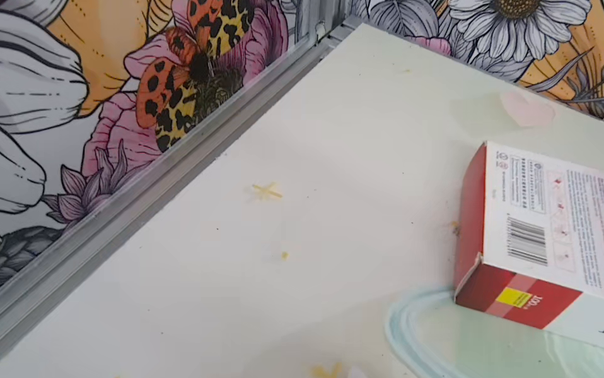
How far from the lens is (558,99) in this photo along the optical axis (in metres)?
0.437

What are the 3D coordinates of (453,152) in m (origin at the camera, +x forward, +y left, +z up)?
(0.357, -0.128, 0.028)

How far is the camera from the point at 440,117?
385mm

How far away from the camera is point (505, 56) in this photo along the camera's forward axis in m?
0.449

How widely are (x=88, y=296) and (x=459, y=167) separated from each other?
0.932 feet

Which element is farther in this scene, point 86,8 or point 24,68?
point 86,8

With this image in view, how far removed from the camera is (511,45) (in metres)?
0.439

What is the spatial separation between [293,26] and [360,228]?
0.835 feet

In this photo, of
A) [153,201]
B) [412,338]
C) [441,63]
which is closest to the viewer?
[412,338]

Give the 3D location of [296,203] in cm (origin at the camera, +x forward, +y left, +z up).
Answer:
(31.5, 0.4, -1.1)

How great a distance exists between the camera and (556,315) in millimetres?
232

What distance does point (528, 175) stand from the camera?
27.1 centimetres

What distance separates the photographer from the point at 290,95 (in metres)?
0.410

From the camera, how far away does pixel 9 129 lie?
10.21 inches

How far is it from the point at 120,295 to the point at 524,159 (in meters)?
0.274

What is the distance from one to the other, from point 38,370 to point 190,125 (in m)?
0.217

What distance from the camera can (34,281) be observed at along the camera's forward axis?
0.282m

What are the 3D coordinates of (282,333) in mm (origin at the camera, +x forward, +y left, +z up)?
(244, 11, -80)

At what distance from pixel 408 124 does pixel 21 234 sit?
302 millimetres

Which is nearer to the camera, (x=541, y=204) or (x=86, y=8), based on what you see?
(x=541, y=204)

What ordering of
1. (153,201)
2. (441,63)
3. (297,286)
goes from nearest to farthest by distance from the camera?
(297,286), (153,201), (441,63)

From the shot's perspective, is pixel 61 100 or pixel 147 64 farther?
pixel 147 64

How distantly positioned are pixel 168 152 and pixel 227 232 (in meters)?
0.111
